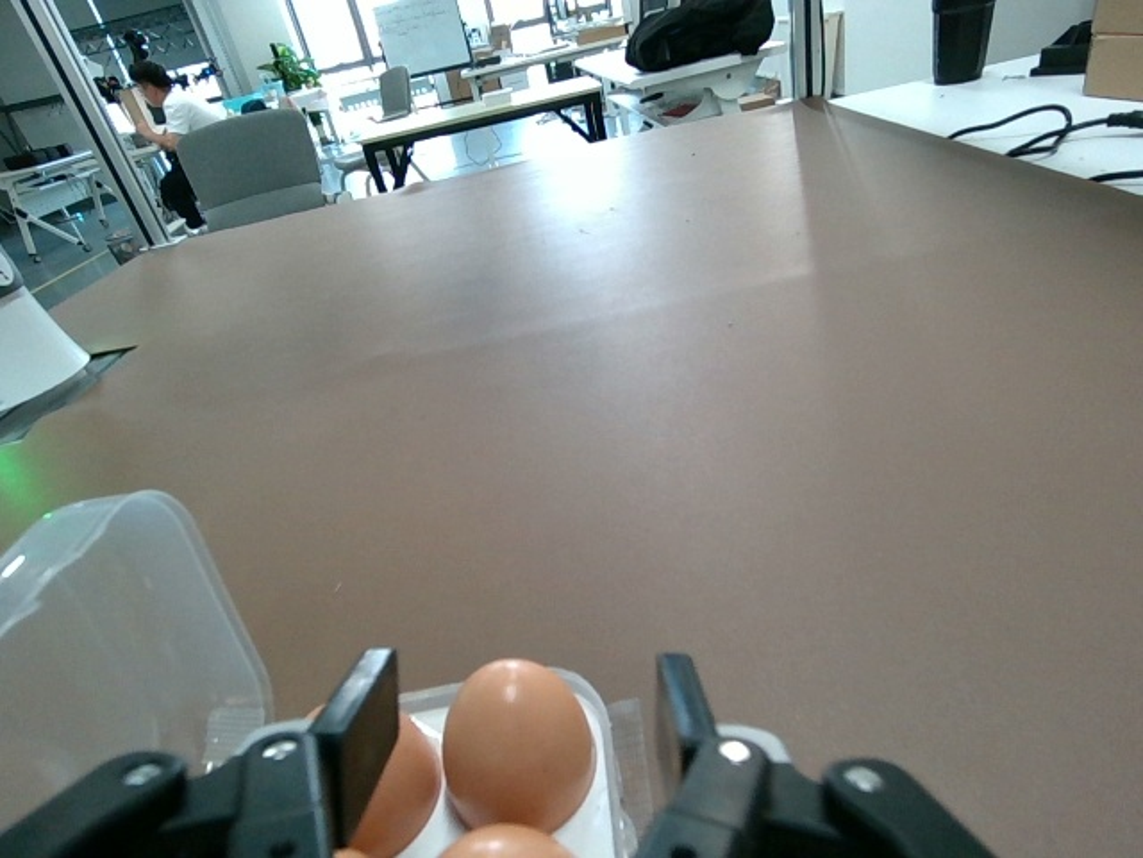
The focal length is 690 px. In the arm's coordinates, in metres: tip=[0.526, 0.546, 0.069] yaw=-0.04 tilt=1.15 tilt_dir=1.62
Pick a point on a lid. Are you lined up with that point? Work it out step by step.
Lid: at (108, 606)
Spot straight below the gripper: (547, 731)
Error right in the image ≈ -0.089 m
Error up in the image ≈ 0.004 m
Image right, in the arm's axes = (cos(yaw), sin(yaw)) = (cos(-0.04), sin(-0.04)) = (0.999, -0.040)
Image up, in the arm's axes = (-sin(yaw), cos(yaw)) = (0.040, 0.999)
Move = error right · image right + error up · image up = -0.089 · (0.999, -0.040) + 0.004 · (0.040, 0.999) = (-0.089, 0.008) m
Goal = tip + move = (0.526, 0.546) + (-0.089, 0.008) = (0.437, 0.554) m
Distance to move = √((-0.089)² + 0.008²) = 0.089 m
Lined up (within 0.02 m)? 0.089 ≥ 0.02, so no
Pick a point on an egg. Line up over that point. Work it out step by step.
Egg: at (518, 744)
Spot straight below the gripper: (547, 731)
Error right in the image ≈ -0.008 m
Error up in the image ≈ -0.003 m
Image right, in the arm's axes = (cos(yaw), sin(yaw)) = (cos(-0.04), sin(-0.04)) = (0.999, -0.040)
Image up, in the arm's axes = (-sin(yaw), cos(yaw)) = (0.040, 0.999)
Move = error right · image right + error up · image up = -0.008 · (0.999, -0.040) + (-0.003) · (0.040, 0.999) = (-0.008, -0.003) m
Goal = tip + move = (0.526, 0.546) + (-0.008, -0.003) = (0.518, 0.543) m
Distance to move = √((-0.008)² + (-0.003)²) = 0.009 m
Lined up before the move (within 0.02 m)? 0.009 < 0.02, so yes
